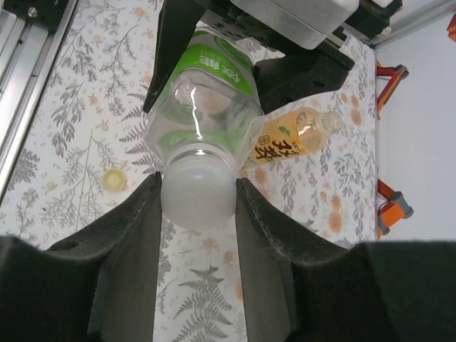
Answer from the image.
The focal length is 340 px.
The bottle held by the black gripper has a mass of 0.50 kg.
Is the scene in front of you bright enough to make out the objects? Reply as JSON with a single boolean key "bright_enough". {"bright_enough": true}
will need to grip the pale yellow cap located at (112, 181), how wide is it
Use metres. Format: JSON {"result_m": 0.032}
Okay, the white cap located at (198, 188) versus the amber bottle located at (294, 135): which one's closer to the camera? Format: JSON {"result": "white cap"}
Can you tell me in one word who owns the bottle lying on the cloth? Unknown
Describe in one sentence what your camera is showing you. My two dark fingers reach toward the white cap of a bottle with a green label that a black gripper is holding above a floral-patterned cloth, with a yellow-orange bottle lying nearby.
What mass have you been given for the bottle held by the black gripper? The bottle's mass is given as 0.50 kg.
